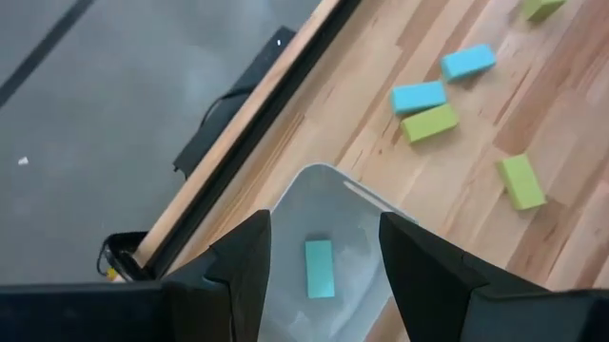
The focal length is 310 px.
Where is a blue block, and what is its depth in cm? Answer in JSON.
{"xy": [472, 61], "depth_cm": 37.8}
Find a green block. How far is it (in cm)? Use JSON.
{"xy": [527, 196], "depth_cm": 34.8}
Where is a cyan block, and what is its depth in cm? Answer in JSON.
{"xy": [318, 248], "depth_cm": 34.3}
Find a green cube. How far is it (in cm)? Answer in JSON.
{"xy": [538, 13], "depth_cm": 39.1}
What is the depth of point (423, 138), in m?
0.366
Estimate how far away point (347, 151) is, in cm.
37.8
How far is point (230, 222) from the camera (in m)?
0.367
